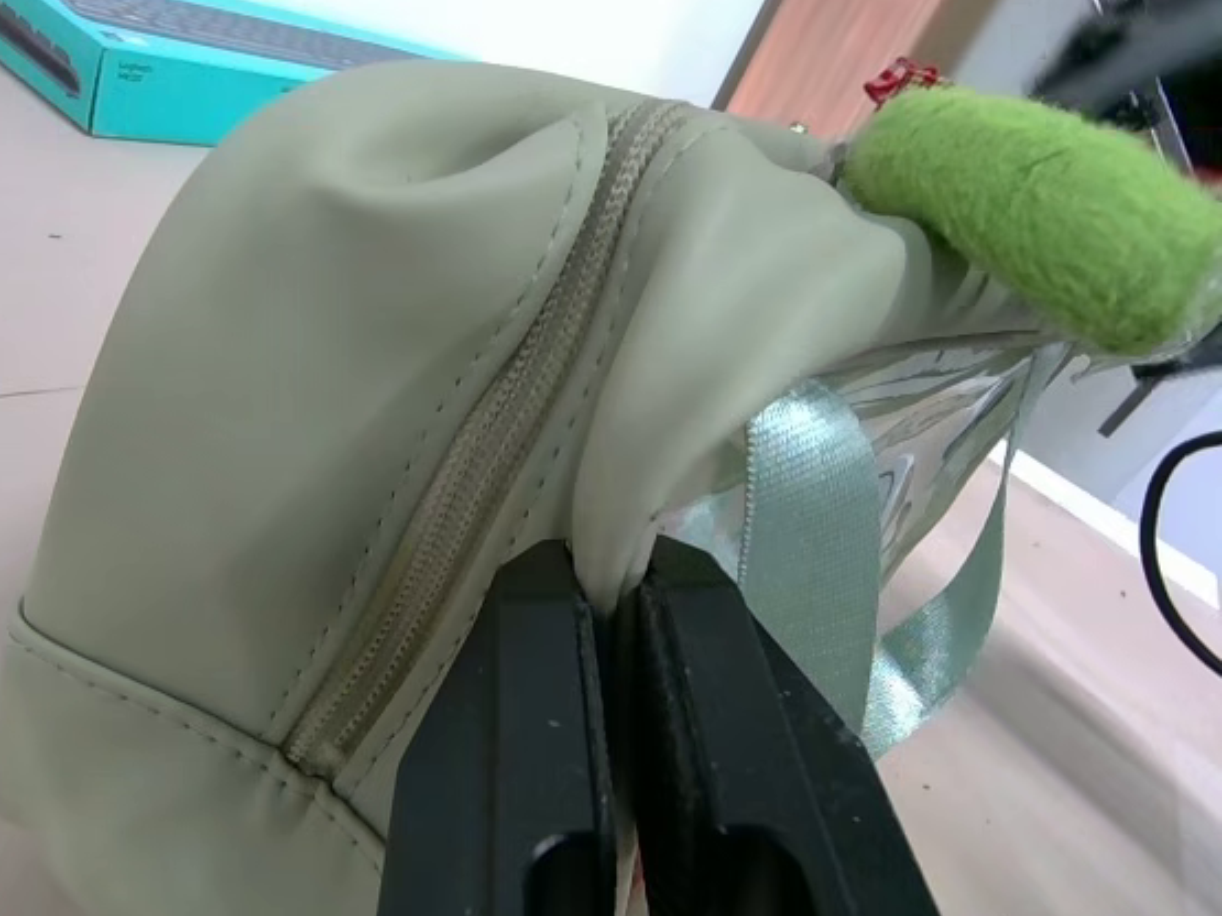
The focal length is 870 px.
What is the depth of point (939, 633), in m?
0.214
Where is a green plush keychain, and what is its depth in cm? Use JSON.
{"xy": [1057, 203], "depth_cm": 9.6}
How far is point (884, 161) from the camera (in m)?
0.112
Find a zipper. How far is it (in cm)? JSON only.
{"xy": [445, 529], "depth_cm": 10.2}
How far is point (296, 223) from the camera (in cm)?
9.7
